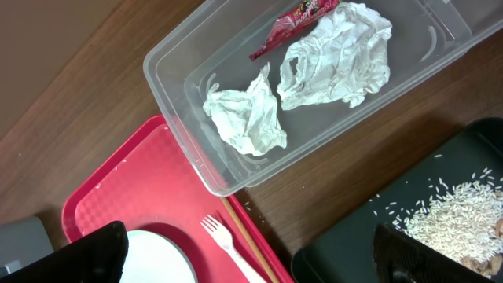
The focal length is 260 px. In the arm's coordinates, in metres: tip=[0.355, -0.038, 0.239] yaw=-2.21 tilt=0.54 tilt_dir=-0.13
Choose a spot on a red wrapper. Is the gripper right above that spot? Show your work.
Red wrapper: at (294, 20)
Going straight down, the gripper lands at: (303, 175)
Offset right in the image ~ -0.009 m
Offset up in the image ~ 0.193 m
Image right, in the arm's axes = (cos(yaw), sin(yaw)) = (cos(-2.21), sin(-2.21)) = (-0.597, -0.803)
Image up, in the arm's axes = (-sin(yaw), cos(yaw)) = (0.803, -0.597)
Move = offset right * image right + offset up * image up = -0.009 * (-0.597, -0.803) + 0.193 * (0.803, -0.597) = (0.160, -0.108) m
Goal = tip + move = (0.355, -0.038) + (0.160, -0.108) = (0.515, -0.146) m
Length of the move = sqrt(0.160**2 + (-0.108)**2) = 0.193 m
Lined up (within 0.02 m)? 0.193 >= 0.02, so no
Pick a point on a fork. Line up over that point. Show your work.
Fork: at (217, 230)
Going straight down, the gripper lands at: (303, 175)
Offset right in the image ~ -0.120 m
Offset up in the image ~ -0.083 m
Image right, in the arm's axes = (cos(yaw), sin(yaw)) = (cos(-2.21), sin(-2.21)) = (-0.597, -0.803)
Image up, in the arm's axes = (-sin(yaw), cos(yaw)) = (0.803, -0.597)
Move = offset right * image right + offset up * image up = -0.120 * (-0.597, -0.803) + (-0.083) * (0.803, -0.597) = (0.005, 0.146) m
Goal = tip + move = (0.355, -0.038) + (0.005, 0.146) = (0.360, 0.108) m
Length of the move = sqrt(0.005**2 + 0.146**2) = 0.146 m
Lined up to begin with (within 0.02 m)? 0.146 >= 0.02, so no
